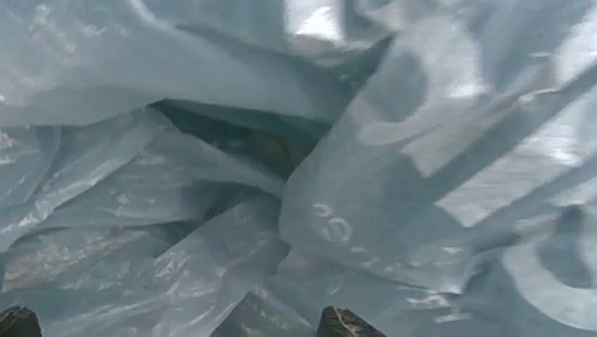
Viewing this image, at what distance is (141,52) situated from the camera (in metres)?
0.127

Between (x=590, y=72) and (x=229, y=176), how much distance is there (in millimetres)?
143

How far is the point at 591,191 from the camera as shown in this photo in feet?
0.443

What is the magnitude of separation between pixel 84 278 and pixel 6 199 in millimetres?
54

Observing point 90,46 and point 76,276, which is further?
point 76,276

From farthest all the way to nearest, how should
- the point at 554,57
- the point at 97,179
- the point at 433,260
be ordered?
the point at 97,179 → the point at 433,260 → the point at 554,57

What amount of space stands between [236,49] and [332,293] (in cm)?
10.3

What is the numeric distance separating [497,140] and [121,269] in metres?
0.153

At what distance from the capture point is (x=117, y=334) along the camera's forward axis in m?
0.231

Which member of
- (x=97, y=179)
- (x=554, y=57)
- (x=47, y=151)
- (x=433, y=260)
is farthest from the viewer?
(x=97, y=179)

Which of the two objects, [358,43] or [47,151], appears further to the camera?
[47,151]

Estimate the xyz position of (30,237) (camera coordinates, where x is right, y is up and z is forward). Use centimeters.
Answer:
(-9.5, -2.4, 21.9)

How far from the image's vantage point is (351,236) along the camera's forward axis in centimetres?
17.6

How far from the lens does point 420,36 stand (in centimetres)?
12.2

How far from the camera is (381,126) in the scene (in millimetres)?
139

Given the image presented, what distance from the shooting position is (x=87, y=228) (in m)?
0.228

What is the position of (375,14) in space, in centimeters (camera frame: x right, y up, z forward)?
(1.3, 2.7, 12.0)

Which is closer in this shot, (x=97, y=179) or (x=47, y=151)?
(x=47, y=151)

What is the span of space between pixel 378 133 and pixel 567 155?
0.036 m

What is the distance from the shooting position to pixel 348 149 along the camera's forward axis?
6.04 inches

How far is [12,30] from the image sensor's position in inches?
4.69

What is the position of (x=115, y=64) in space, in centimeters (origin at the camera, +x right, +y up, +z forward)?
(-3.6, 2.1, 12.8)
